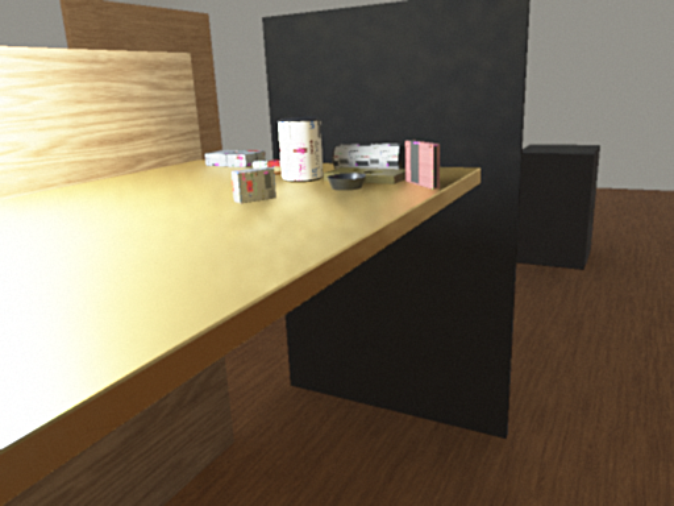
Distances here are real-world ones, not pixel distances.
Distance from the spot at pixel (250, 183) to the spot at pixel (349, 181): 15.9 cm
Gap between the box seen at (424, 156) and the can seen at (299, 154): 15.8 cm
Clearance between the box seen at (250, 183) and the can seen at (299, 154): 11.8 cm
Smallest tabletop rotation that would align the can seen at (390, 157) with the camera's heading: 70 degrees
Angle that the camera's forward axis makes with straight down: 73 degrees
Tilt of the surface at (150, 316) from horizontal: 0 degrees
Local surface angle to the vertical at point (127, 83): 0 degrees
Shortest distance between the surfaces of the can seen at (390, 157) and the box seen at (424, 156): 7.8 cm
